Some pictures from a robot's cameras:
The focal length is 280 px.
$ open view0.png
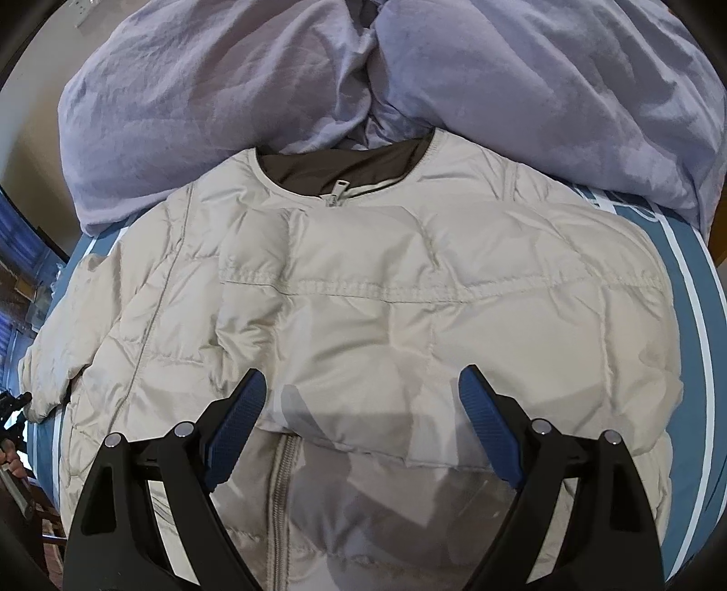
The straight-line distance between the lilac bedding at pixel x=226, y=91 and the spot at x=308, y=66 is 8.7 cm.
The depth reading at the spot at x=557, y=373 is 10.1 cm.
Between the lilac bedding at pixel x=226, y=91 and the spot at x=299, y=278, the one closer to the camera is the spot at x=299, y=278.
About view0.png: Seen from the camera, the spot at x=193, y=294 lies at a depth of 17.8 cm.
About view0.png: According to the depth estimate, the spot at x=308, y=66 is 20.8 cm from the camera.
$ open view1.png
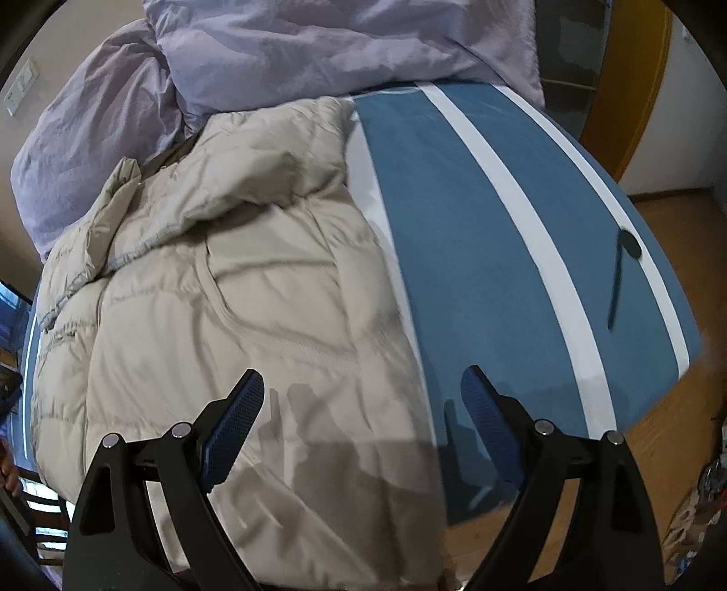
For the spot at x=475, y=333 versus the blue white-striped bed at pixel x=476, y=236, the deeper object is the blue white-striped bed at pixel x=476, y=236.
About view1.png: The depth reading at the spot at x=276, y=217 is 19.1 cm.
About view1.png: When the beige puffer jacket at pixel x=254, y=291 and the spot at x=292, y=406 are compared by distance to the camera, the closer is the spot at x=292, y=406.
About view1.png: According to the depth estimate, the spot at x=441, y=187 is 22.7 cm from the camera.
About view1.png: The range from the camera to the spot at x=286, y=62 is 27.2 cm.
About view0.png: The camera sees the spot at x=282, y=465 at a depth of 11.5 cm.
